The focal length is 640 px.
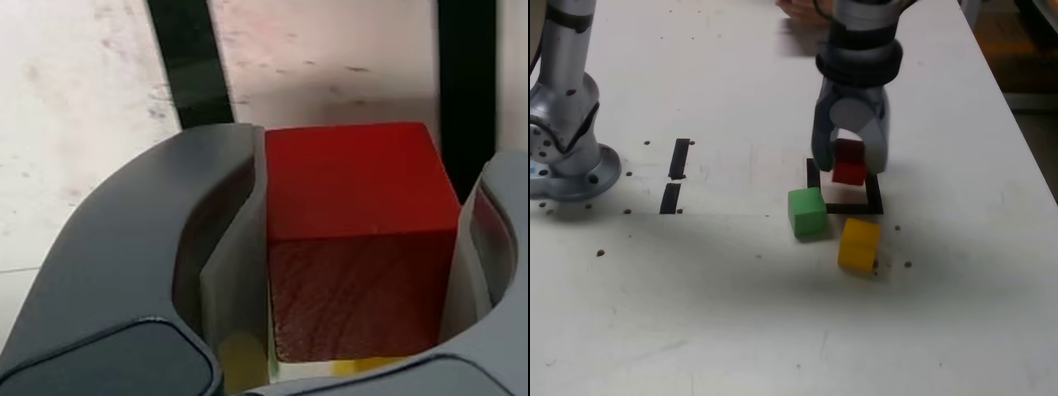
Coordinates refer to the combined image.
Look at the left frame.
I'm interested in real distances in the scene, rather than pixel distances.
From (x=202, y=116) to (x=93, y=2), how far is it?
0.045 meters

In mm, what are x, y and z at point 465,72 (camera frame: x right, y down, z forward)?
(58, -37, 186)

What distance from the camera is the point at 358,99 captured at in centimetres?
19.2

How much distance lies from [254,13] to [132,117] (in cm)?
5.0

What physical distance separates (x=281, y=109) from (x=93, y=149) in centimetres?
6.2

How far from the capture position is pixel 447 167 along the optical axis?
0.668ft

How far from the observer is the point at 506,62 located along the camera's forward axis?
0.605ft

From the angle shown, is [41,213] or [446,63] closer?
[446,63]

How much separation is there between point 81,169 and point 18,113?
1.05 inches

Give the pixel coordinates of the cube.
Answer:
[359,234]

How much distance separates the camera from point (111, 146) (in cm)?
20.3

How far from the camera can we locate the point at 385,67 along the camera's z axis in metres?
0.186

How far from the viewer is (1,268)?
23.1 centimetres

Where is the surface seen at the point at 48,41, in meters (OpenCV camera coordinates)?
(-0.063, -0.046, 0.185)

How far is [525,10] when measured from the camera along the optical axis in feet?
0.579

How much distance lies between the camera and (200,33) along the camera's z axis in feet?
0.598
